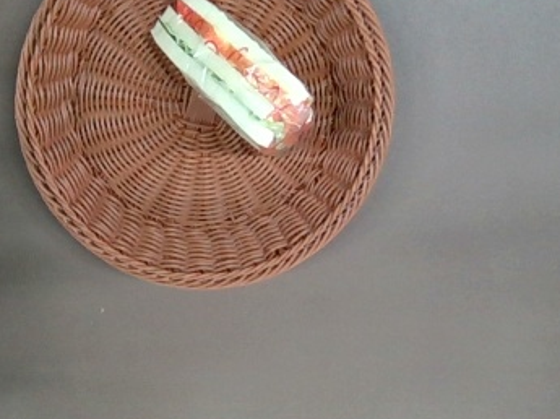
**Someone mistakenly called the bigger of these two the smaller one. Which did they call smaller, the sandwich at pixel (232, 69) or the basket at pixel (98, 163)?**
the basket

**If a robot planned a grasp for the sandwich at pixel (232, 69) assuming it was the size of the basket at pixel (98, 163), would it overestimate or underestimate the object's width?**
overestimate

